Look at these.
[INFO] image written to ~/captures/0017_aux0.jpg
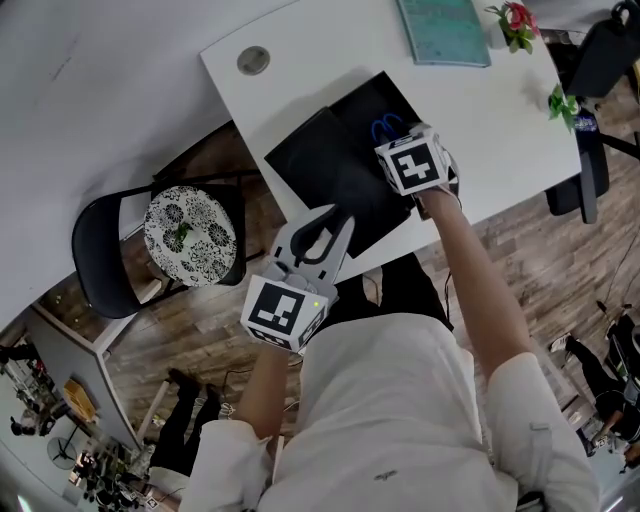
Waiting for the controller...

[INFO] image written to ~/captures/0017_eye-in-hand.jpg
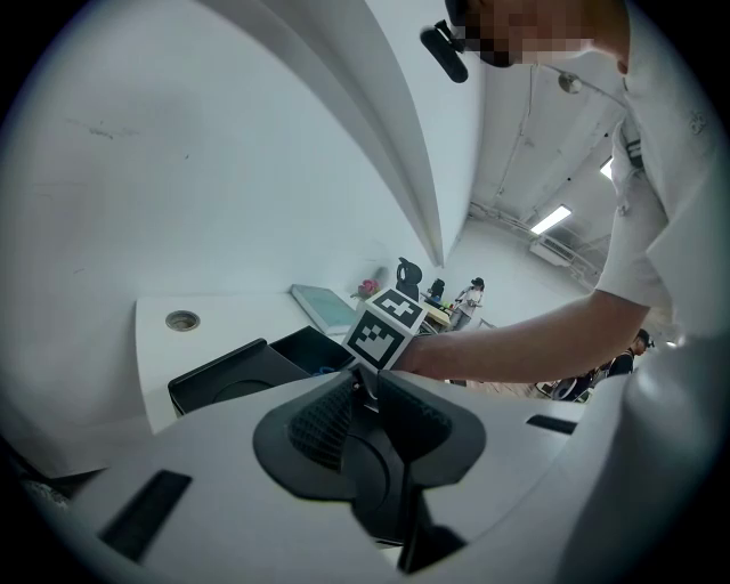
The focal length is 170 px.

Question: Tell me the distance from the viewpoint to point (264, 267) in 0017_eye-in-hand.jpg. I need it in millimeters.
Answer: approximately 445 millimetres

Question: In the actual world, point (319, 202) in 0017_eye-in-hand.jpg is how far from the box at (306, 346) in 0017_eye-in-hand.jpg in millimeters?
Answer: approximately 421 millimetres

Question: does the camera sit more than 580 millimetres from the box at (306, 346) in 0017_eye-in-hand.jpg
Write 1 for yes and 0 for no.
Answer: 0

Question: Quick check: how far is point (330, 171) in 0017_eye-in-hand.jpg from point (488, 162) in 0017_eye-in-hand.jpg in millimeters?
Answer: approximately 2986 millimetres

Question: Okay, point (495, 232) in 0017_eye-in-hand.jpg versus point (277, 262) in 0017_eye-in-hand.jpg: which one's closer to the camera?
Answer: point (277, 262) in 0017_eye-in-hand.jpg

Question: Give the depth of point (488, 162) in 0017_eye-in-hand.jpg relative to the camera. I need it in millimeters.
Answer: approximately 1951 millimetres

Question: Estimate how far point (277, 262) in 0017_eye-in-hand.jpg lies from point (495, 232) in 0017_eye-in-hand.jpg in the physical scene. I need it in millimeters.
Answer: approximately 4998 millimetres

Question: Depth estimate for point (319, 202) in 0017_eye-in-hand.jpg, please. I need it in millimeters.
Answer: approximately 494 millimetres

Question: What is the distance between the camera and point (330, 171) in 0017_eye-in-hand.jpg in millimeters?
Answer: approximately 460 millimetres

